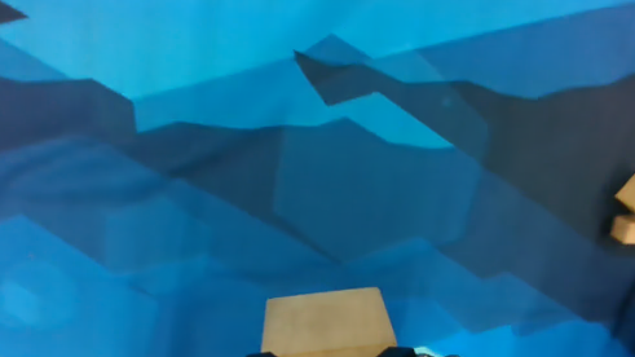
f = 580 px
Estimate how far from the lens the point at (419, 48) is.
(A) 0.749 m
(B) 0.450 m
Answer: B
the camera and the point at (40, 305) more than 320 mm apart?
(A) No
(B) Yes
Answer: B
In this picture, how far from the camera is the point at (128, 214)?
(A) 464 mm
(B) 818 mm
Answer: A
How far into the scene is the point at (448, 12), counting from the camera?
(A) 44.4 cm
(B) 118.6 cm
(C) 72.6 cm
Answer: A
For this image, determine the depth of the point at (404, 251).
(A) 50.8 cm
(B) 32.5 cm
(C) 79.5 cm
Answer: A
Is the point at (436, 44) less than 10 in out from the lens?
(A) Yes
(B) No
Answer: B
